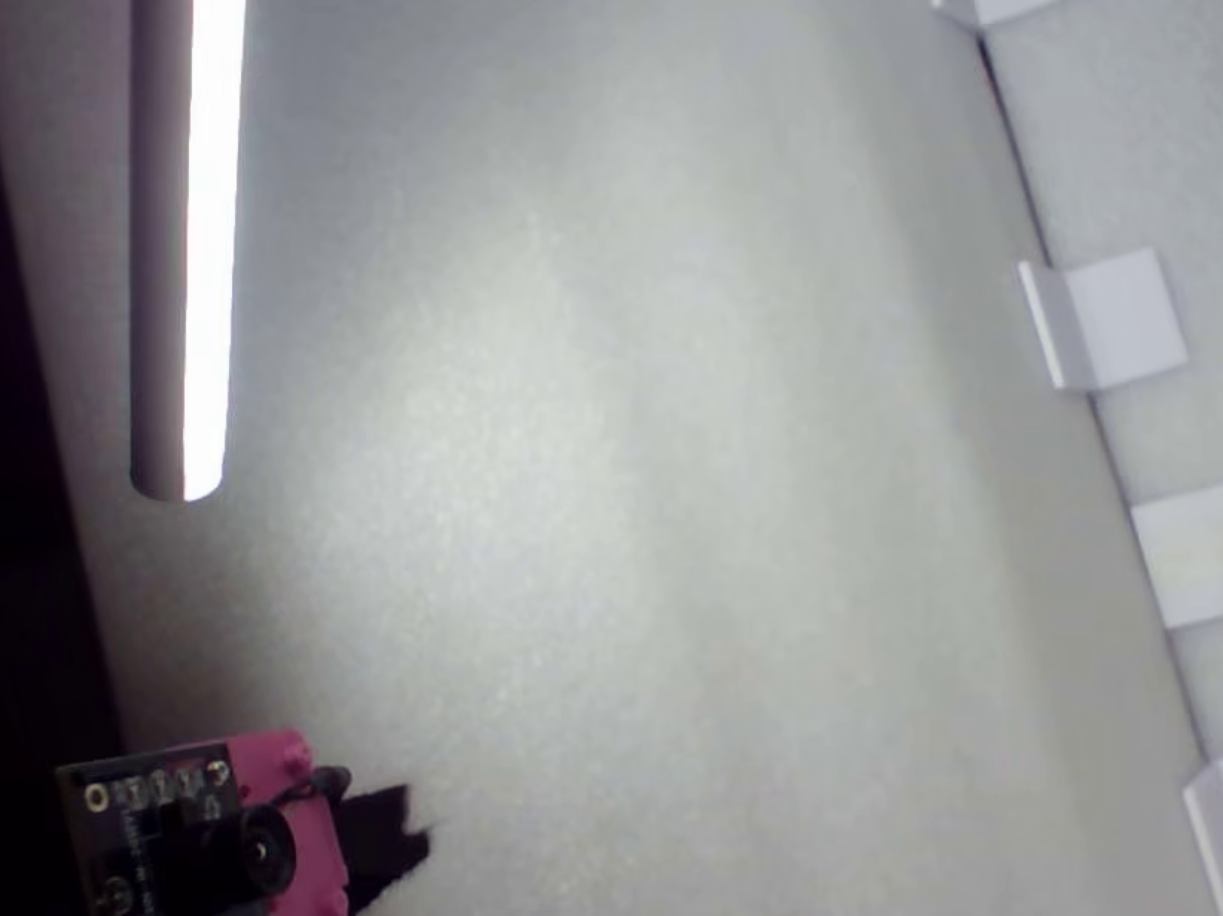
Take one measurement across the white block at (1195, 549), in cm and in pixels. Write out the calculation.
True size ≈ 7.5 cm
Edge pixels: (1183, 495), (1212, 617)
Size in the image = √((1212 - 1183)² + (617 - 495)²) = 125 px
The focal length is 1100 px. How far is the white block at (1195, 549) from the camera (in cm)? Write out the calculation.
Distance = focal length · true size / size in the image = 1100 · 7.5 / 125 = 66.0 cm
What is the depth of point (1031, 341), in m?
0.637
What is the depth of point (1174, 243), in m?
0.685
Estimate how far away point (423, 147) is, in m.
0.436
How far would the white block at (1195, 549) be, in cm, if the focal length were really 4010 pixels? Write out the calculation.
Distance = focal length · true size / size in the image = 4010 · 7.5 / 125 = 240.6 cm
